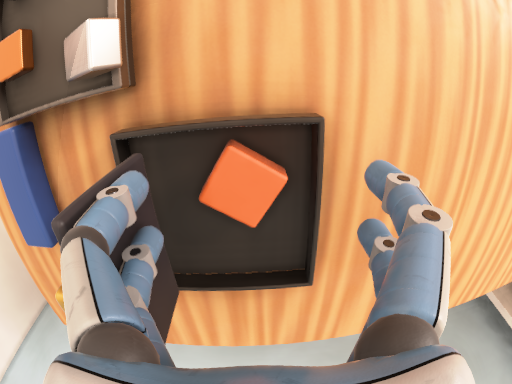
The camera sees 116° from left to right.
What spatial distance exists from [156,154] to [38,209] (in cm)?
14.1

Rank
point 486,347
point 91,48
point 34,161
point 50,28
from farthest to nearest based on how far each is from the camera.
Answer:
point 486,347
point 34,161
point 50,28
point 91,48

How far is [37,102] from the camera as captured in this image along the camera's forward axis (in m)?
0.16

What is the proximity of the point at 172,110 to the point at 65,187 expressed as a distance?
14.4 cm

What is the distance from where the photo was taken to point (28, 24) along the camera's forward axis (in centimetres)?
12.3

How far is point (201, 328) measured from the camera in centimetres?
29.4

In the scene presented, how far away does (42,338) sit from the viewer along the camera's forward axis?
2.797 feet

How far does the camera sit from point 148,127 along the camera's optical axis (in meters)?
0.17

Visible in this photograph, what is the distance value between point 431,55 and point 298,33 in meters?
0.12

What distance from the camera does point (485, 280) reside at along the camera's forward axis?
0.959 ft

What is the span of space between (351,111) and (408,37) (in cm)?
8.6

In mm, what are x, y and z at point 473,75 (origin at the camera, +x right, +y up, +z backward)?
(213, 114, -162)

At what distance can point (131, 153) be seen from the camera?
0.623 feet

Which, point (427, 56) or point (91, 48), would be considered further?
point (427, 56)

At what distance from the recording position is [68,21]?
13.0 cm

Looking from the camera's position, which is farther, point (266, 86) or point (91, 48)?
point (266, 86)

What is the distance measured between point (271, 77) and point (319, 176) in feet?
0.27

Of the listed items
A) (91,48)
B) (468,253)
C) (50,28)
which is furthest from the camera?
(468,253)

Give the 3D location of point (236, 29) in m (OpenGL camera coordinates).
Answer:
(-0.014, 0.118, -0.156)

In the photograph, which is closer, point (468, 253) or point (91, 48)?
point (91, 48)

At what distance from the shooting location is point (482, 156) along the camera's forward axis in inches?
7.80

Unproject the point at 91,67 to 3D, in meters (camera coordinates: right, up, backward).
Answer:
(-0.096, 0.073, -0.113)

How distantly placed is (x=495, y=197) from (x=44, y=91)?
19.97 inches
